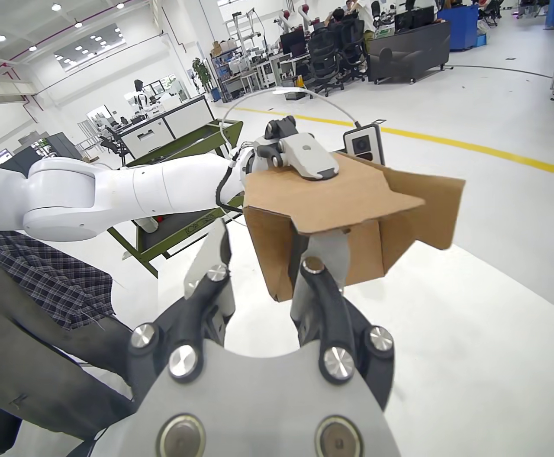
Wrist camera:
1. So how far away from us is pixel 94,38 in this picture? Tell me briefly.
The camera is 4.61 m from pixel 94,38.
2. Does pixel 306,188 sit beyond the 0.071 m mark from the camera?
Yes
3. Give the depth of pixel 351,122 relative to the camera. Tell me briefly.
It's roughly 2.56 m from the lens.
4. Estimate the distance from the camera to pixel 67,388. Tell me briefly.
Approximately 0.52 m.
5. Estimate how far from the lens pixel 303,114 is. Tell me briefly.
The camera is 3.45 m from pixel 303,114.
6. distance pixel 338,143 and pixel 94,38
Tell me briefly.
It comes to 6.63 m.
